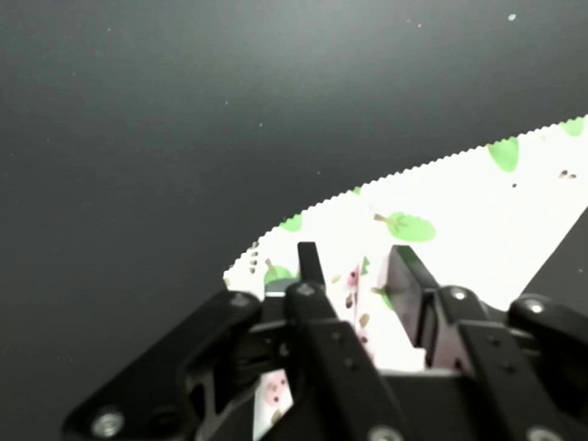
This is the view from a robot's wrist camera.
the cloth near x=481, y=215 depth value (inches) = 7.3
the point at x=274, y=149 observed depth (inches) = 7.6
measured depth of the point at x=367, y=165 (inches) = 7.5
